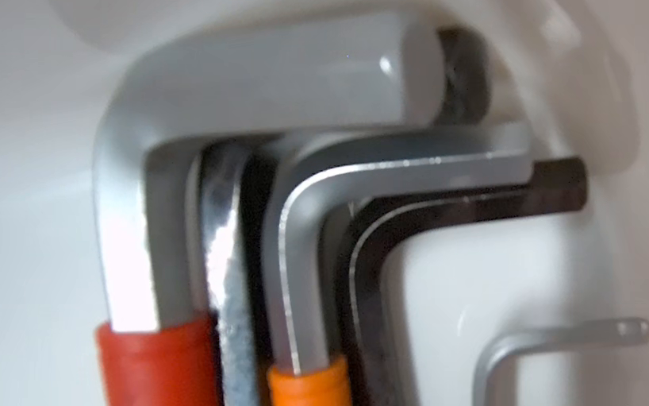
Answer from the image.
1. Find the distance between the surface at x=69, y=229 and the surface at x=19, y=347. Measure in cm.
approx. 2.0 cm
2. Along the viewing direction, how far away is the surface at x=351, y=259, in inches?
approx. 3.4 in
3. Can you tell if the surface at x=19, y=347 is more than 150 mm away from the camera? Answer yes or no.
no
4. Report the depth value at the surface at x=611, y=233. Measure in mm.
approx. 88 mm
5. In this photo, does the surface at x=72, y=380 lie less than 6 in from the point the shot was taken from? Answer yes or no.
yes
